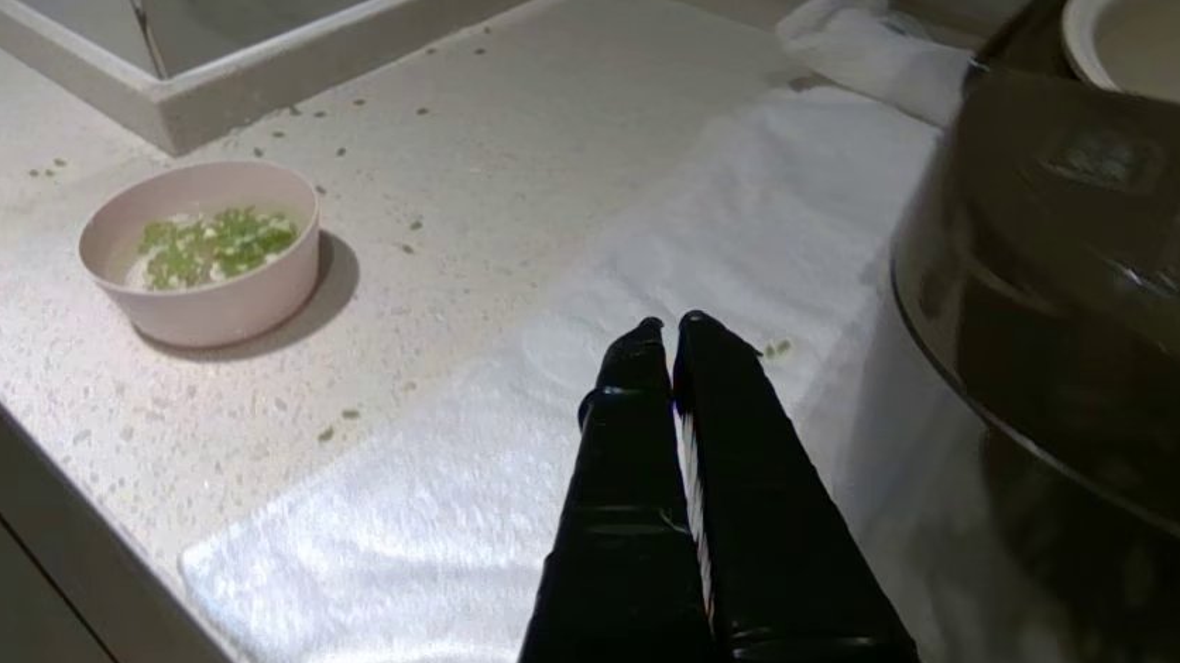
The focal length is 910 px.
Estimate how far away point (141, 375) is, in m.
0.46
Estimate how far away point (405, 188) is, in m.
0.58
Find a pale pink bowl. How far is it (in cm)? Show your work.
Pixel: (213, 315)
Edge pixels: (86, 266), (318, 243)
Span in the image = √((318 − 86)² + (266 − 243)²) = 233 px
Real span ≈ 12.1 cm
Distance = focal length × real span ÷ span in the image = 910 × 12.1 ÷ 233 = 47.3 cm
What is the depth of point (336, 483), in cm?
39.8
